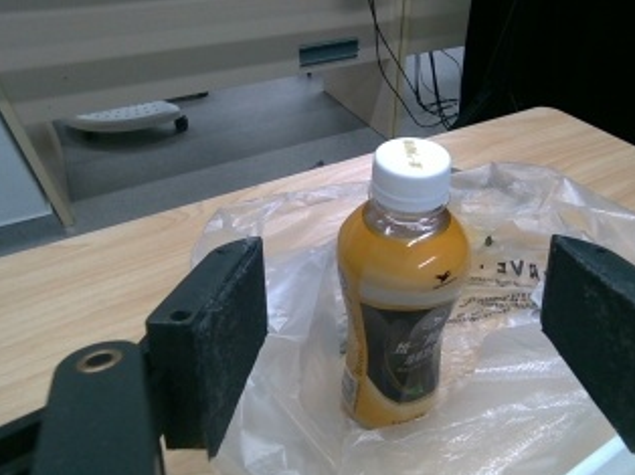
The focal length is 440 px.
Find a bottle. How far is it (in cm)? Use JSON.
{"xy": [403, 247], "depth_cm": 17.1}
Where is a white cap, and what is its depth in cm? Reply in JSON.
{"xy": [411, 164], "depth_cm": 16.1}
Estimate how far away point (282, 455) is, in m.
0.161
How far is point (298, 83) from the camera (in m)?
2.219
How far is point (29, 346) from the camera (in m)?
0.292
